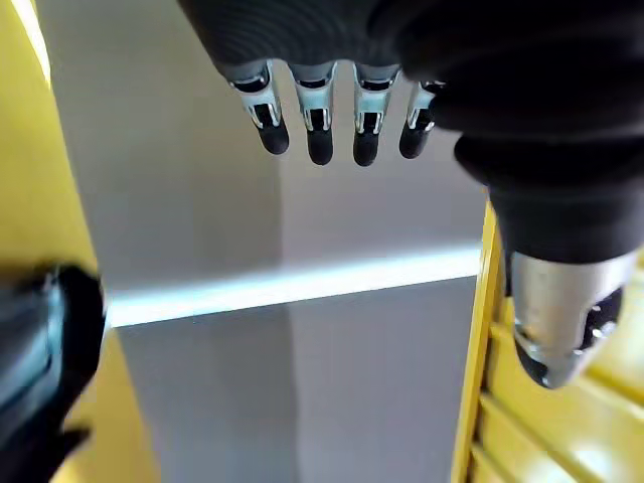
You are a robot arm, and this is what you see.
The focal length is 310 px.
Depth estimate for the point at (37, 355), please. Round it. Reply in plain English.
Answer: Around 8 inches.
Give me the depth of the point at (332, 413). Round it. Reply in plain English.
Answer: Roughly 34 inches from the viewpoint.
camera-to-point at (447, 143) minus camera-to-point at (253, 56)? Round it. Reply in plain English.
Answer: 28 inches farther.
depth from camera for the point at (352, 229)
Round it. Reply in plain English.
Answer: The camera is 31 inches from the point at (352, 229).
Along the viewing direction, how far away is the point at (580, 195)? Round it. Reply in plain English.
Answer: Close to 3 inches.
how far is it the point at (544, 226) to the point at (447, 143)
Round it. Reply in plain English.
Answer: I'd say 32 inches.
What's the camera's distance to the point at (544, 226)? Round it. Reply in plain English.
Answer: 4 inches from the camera.
